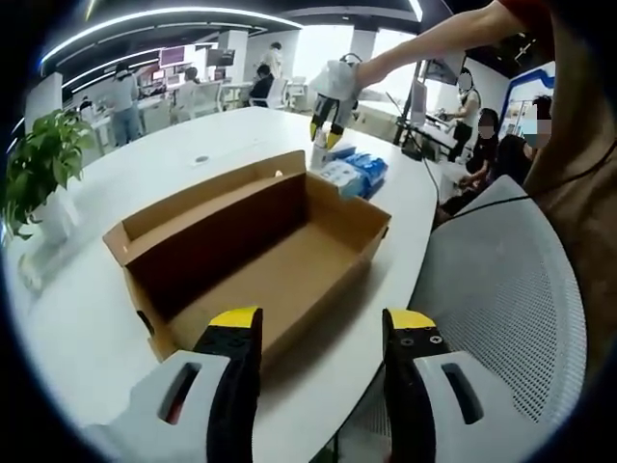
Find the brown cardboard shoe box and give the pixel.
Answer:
[280,260]

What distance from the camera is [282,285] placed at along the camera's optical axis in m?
0.256

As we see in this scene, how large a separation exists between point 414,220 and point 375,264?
17.9cm

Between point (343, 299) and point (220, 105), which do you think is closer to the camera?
point (343, 299)

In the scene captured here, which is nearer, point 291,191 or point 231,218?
point 231,218

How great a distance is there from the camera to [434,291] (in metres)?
0.244

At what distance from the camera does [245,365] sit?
0.206 feet

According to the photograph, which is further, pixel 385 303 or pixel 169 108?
pixel 169 108

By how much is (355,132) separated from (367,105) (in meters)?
1.684

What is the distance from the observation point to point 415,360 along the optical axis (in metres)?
0.061

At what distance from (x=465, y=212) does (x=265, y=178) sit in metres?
0.390

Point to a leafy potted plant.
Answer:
[39,164]

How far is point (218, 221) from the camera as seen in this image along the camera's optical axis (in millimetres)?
223

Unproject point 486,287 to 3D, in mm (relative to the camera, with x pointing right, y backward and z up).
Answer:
(185, -157, -70)

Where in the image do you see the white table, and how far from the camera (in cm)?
(145, 174), 41.6 cm

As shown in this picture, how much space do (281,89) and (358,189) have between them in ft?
9.980

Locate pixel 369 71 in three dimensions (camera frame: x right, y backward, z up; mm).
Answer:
(101, -302, 290)

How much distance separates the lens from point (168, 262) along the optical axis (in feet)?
0.595

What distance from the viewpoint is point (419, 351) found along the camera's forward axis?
6.6 centimetres

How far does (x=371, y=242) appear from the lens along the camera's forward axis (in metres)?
0.221
